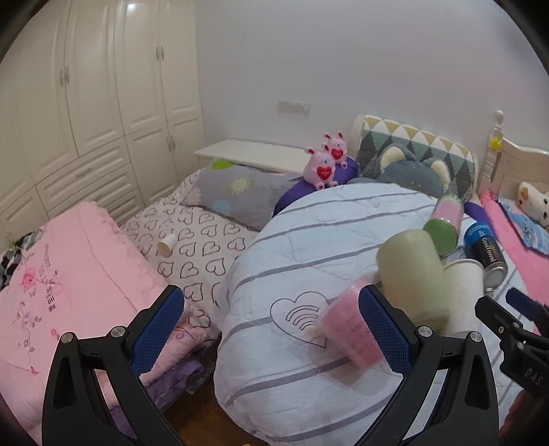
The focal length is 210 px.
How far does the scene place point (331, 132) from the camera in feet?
3.915

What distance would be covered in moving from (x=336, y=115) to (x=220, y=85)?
0.975 meters

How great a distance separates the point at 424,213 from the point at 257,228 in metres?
0.729

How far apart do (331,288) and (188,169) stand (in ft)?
6.156

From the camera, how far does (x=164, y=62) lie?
1139mm

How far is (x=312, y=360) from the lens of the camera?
0.533ft

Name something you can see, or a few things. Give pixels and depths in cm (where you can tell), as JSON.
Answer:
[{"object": "folded pink quilt", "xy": [69, 285]}, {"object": "small paper cup", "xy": [167, 245], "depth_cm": 86.7}, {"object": "wardrobe", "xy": [86, 103]}, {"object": "green cup", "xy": [412, 271], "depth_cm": 17.0}, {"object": "pink cup", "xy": [350, 329], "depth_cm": 14.4}]

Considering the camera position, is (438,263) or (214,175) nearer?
(438,263)

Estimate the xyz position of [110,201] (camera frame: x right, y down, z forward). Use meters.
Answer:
(-1.199, -0.183, 1.256)

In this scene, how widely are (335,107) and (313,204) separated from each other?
1029mm

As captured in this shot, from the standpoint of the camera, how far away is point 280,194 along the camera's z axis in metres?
0.958

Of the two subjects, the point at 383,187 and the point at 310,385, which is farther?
the point at 383,187

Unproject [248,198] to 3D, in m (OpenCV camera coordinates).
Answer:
(-0.100, -0.129, 1.002)

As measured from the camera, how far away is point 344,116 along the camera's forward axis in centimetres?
108.7

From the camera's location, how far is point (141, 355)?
0.060 m

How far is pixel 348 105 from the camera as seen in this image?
103.4 centimetres

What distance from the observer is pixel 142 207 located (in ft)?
5.023

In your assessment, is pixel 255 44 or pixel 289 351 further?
pixel 255 44
